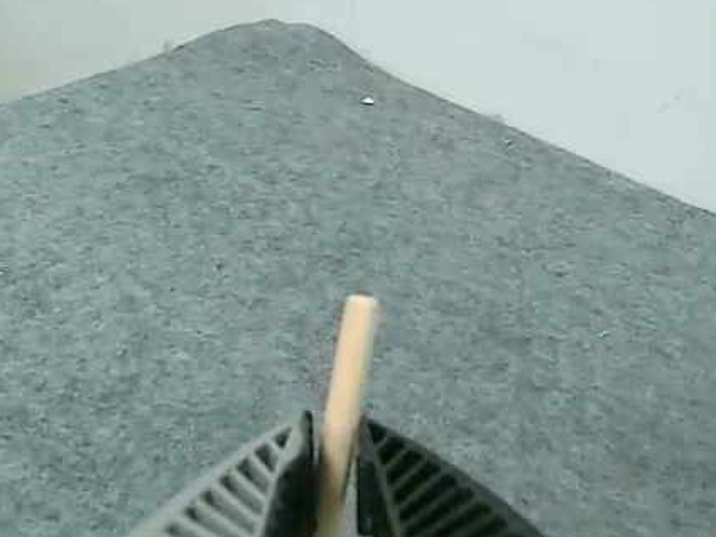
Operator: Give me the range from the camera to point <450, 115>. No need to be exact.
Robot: 49cm.
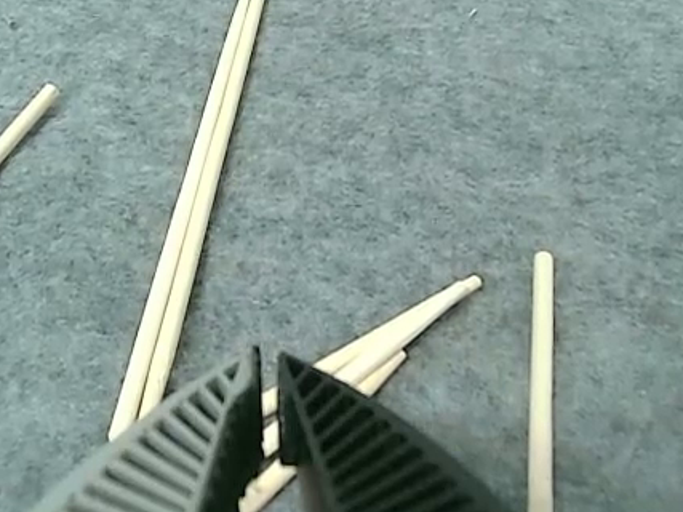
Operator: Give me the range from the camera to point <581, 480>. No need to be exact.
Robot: 20cm.
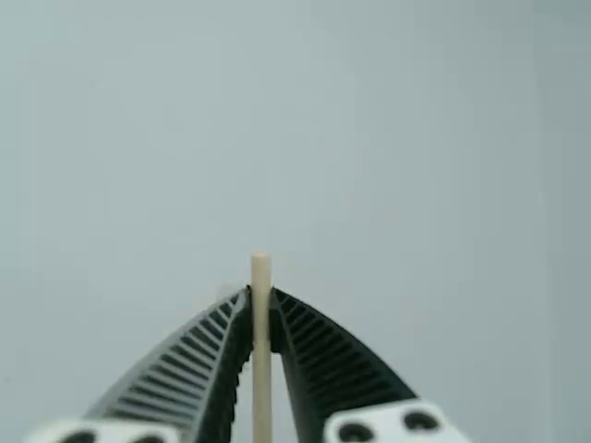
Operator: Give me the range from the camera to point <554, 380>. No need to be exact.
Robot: 54cm.
